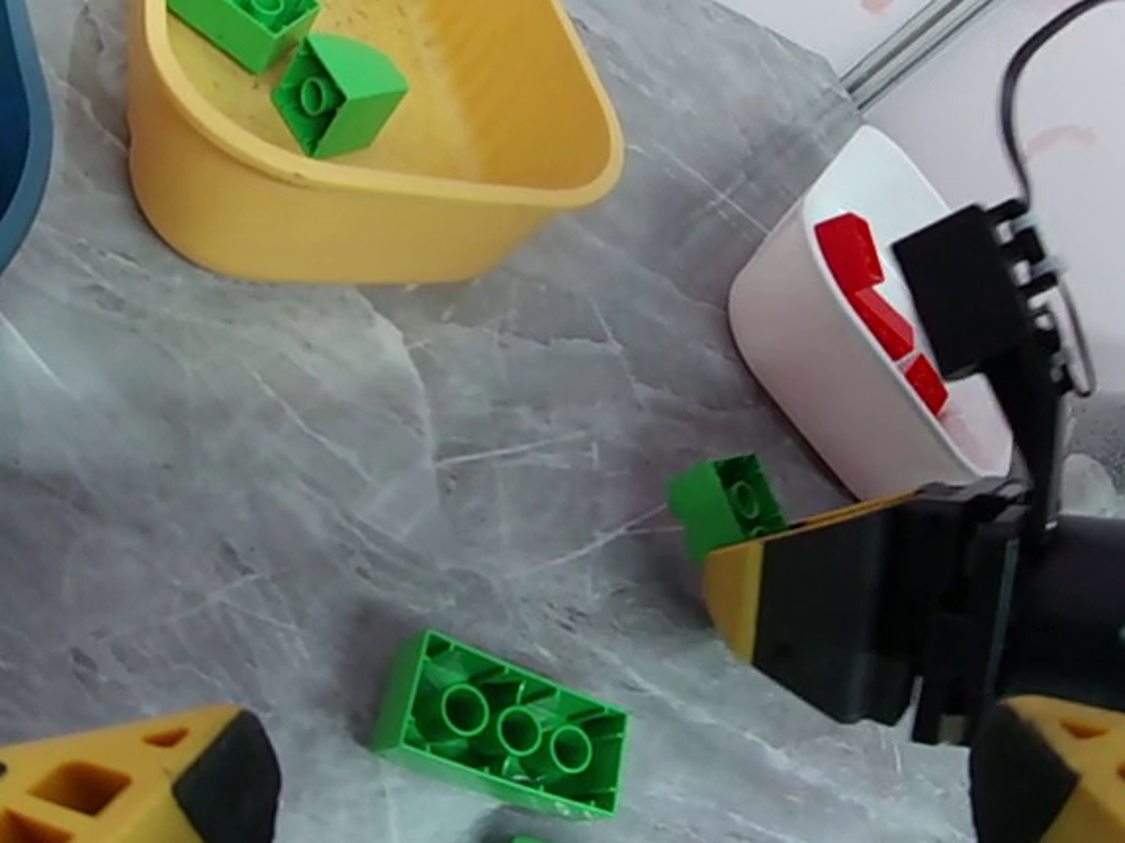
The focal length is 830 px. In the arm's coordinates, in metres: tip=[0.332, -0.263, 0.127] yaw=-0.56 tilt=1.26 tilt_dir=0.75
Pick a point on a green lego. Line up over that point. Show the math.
Green lego: pixel (474, 722)
Spot straight below the gripper: (316, 808)
Gap right in the picture ≈ 0.032 m
Gap up in the picture ≈ 0.027 m
Picture right, in the arm's axes = (cos(yaw), sin(yaw)) = (cos(-0.56), sin(-0.56)) = (0.847, -0.531)
Picture up, in the arm's axes = (-sin(yaw), cos(yaw)) = (0.531, 0.847)
Move = gap right * picture right + gap up * picture up = 0.032 * (0.847, -0.531) + 0.027 * (0.531, 0.847) = (0.041, 0.006) m
Target = tip + move = (0.332, -0.263) + (0.041, 0.006) = (0.373, -0.257) m
Length of the move = sqrt(0.041^2 + 0.006^2) = 0.041 m
Lined up before the move (within 0.02 m)? 0.041 >= 0.02, so no
